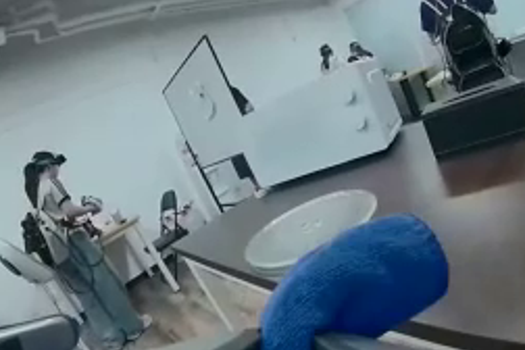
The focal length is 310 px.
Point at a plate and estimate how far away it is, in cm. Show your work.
Location: (311, 230)
Edges: (249, 263), (367, 191)
Size in the image = √((367 − 249)² + (263 − 191)²) = 138 px
Physical size ≈ 25.4 cm
Distance = focal length × physical size ÷ size in the image = 310 × 25.4 ÷ 138 = 57.1 cm
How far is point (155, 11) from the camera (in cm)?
342.7
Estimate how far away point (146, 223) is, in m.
3.320
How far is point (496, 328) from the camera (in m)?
0.208
